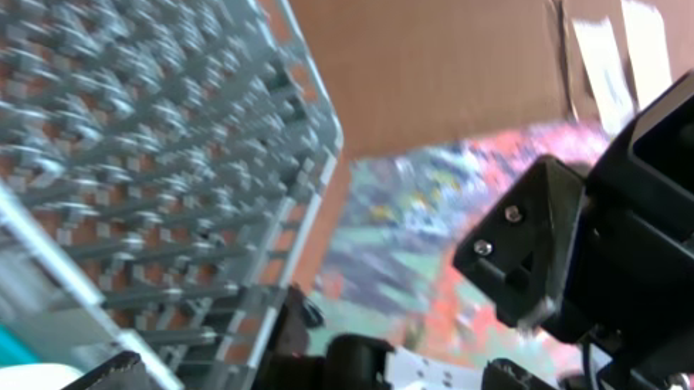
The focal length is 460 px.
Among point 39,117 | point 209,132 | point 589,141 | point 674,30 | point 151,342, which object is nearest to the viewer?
point 39,117

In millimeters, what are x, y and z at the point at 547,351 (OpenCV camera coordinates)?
(506, 398, 1189)

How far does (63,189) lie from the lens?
35.7cm

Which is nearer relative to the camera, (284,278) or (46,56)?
(46,56)

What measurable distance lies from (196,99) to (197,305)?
23.4cm

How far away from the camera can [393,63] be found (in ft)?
2.81

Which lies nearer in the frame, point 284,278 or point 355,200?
point 284,278

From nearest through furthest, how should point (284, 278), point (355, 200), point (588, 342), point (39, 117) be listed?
point (588, 342) → point (39, 117) → point (284, 278) → point (355, 200)

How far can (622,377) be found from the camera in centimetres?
20.5

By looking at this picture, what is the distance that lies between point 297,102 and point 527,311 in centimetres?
55.6

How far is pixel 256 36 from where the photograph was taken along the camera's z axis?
0.62 meters

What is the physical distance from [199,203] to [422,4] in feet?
1.73

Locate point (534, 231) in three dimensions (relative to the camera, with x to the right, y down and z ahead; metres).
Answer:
(0.078, 0.016, 0.198)

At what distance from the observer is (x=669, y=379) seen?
0.20m

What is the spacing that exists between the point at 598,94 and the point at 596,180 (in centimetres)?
70.0

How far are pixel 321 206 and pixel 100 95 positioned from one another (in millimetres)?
475

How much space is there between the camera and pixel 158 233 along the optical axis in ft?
1.46

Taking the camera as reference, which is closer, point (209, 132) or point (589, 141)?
point (209, 132)

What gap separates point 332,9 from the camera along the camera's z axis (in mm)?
822

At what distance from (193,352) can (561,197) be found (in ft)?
1.22

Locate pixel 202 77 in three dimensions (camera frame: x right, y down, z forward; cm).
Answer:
(-17.2, -13.9, 54.0)

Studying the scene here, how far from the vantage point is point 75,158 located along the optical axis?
1.222 feet

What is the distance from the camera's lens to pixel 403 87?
876 mm
